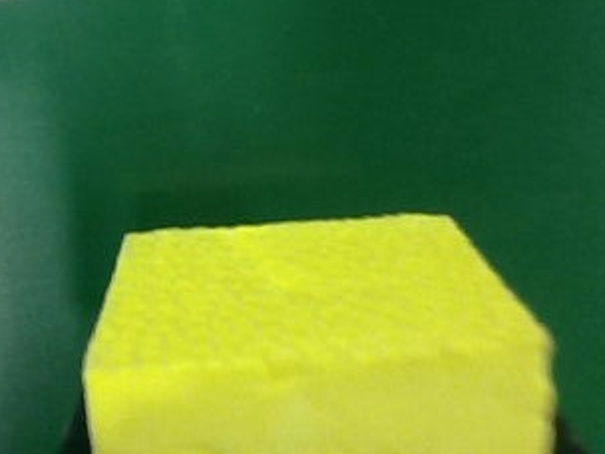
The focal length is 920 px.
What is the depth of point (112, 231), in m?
0.191
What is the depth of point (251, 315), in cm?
13.3
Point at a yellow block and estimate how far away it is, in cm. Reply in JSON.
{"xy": [321, 395], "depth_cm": 12.1}
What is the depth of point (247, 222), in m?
0.194
